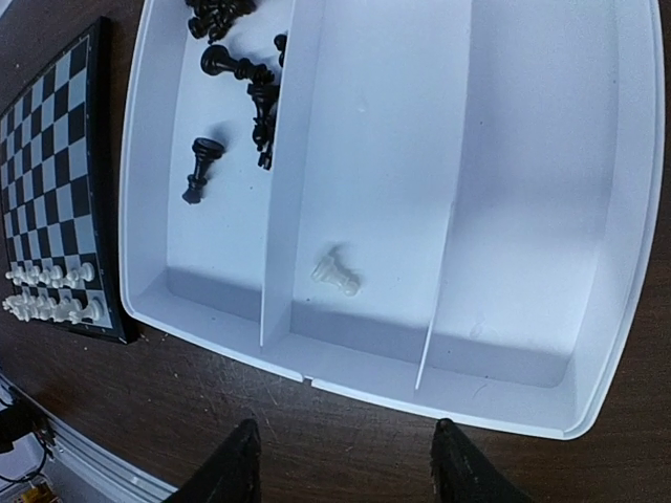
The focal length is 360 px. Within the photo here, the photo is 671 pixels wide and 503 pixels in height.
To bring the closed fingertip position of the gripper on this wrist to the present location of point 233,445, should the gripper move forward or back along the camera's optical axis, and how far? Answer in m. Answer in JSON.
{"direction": "back", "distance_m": 0.017}

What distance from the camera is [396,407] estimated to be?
147 millimetres

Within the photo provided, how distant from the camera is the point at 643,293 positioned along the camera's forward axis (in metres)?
0.137

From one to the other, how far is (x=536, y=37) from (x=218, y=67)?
0.563ft

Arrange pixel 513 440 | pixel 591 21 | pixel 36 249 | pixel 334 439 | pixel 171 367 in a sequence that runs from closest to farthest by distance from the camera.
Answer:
pixel 591 21
pixel 513 440
pixel 334 439
pixel 171 367
pixel 36 249

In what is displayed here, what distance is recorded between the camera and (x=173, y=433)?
0.272 metres

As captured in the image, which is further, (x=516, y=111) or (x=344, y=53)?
(x=344, y=53)

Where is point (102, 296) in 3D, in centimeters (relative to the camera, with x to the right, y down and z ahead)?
(-19.7, 3.9, 24.7)

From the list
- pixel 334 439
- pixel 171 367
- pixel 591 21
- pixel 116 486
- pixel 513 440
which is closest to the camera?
pixel 591 21

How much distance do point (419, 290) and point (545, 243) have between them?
0.067m

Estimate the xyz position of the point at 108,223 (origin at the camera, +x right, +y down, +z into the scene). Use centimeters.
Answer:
(-18.4, -2.0, 24.1)

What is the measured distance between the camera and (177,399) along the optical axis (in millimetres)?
258

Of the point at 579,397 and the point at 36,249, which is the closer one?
the point at 579,397

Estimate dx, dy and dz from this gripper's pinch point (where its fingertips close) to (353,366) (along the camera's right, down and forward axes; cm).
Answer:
(0.5, 0.5, 8.1)

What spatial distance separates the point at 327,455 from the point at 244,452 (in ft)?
0.549

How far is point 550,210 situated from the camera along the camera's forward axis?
0.147 m

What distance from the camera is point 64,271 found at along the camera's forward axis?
0.876 ft

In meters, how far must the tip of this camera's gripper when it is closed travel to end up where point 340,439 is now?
0.137

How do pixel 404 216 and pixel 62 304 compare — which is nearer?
pixel 404 216

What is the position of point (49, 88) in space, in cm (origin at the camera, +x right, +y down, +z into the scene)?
(-28.8, -15.9, 24.5)

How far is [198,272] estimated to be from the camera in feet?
0.722

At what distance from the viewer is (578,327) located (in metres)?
0.149

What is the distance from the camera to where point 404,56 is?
0.516ft

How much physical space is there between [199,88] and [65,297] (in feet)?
0.805

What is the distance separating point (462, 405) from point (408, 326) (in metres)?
0.050

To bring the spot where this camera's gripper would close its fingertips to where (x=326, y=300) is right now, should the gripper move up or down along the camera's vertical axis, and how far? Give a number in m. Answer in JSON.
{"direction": "up", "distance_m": 0.027}

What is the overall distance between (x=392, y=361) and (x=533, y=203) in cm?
10.8
